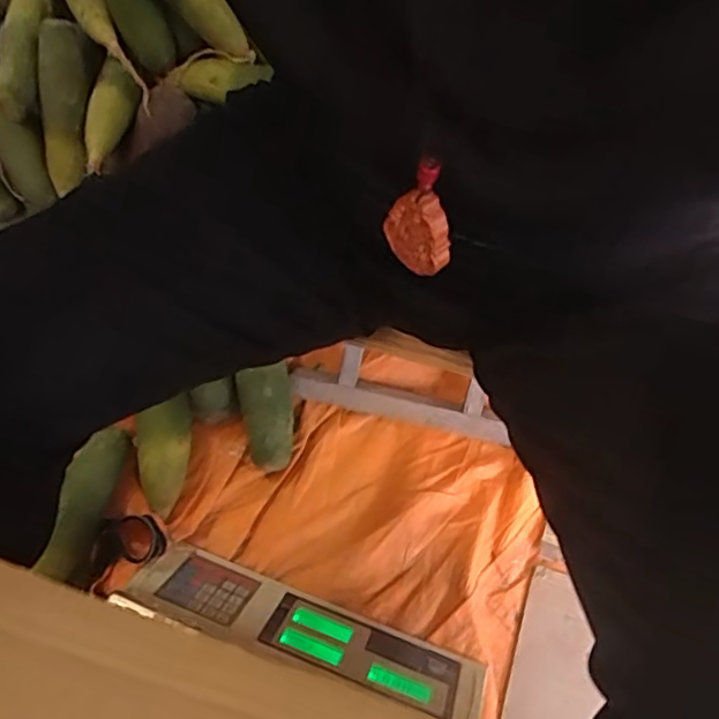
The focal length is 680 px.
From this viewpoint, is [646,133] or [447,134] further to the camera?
[447,134]

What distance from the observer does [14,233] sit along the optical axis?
0.41 metres

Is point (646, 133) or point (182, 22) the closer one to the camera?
point (646, 133)

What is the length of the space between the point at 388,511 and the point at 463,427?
0.419 ft

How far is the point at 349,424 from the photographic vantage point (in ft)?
2.45

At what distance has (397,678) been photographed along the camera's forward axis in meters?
0.58

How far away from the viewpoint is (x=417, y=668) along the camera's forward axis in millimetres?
603

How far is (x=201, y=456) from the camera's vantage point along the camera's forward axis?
2.391 feet

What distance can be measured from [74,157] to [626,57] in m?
0.77

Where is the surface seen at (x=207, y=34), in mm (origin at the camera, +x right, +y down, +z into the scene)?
(-183, -388, 828)

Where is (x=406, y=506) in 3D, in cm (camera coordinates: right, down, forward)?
(4.9, 15.3, 69.5)

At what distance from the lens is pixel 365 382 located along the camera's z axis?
762 mm

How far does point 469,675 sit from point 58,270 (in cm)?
48.6

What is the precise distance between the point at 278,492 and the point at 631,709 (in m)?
0.45

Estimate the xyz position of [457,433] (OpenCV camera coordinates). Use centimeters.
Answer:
(10.8, 8.3, 74.7)

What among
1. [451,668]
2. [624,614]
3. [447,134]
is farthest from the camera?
[451,668]

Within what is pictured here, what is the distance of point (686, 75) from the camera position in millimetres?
216

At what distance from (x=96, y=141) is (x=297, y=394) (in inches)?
14.85

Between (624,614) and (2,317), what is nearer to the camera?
(624,614)

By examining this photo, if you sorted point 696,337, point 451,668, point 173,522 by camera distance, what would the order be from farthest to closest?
point 173,522
point 451,668
point 696,337

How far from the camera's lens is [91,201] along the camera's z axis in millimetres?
446

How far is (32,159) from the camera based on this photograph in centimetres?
83.1

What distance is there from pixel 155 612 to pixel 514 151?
1.573ft
